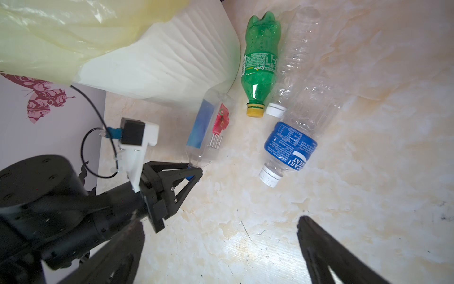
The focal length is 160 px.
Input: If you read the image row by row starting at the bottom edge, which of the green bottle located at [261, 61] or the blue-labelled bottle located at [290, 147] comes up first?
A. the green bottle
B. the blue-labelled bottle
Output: B
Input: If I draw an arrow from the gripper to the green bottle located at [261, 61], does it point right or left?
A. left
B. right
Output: B
